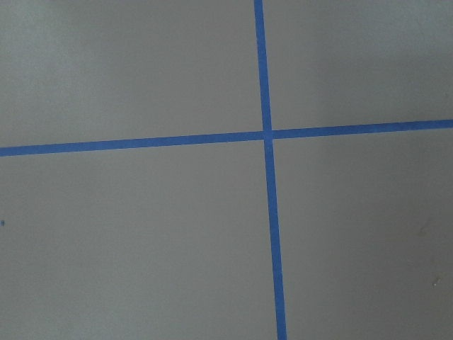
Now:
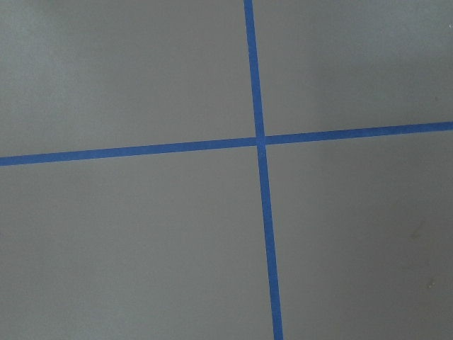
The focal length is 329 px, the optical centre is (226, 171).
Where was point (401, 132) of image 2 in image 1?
[409, 128]
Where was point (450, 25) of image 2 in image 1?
out of view
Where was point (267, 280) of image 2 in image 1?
[271, 275]
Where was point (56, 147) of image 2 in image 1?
[61, 138]
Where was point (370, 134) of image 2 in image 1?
[378, 130]
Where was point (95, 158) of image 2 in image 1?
[100, 149]
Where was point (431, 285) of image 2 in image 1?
[436, 283]
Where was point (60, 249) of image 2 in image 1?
[64, 240]
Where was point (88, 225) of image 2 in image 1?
[92, 217]
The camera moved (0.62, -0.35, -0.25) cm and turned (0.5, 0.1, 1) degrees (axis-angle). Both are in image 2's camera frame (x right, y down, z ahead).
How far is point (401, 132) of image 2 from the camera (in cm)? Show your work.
In image 1: (409, 128)
Lens distortion: small
Without the rotation = (409, 128) rotated by (-0.5, -0.1, -1) degrees = (407, 128)
Shift in x = 407 - 401 = 6 px, too small to triangulate
Depth ≈ 37.2 cm
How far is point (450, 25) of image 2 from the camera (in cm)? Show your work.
In image 1: out of view, so can't triangulate
Depth ≈ 38.1 cm
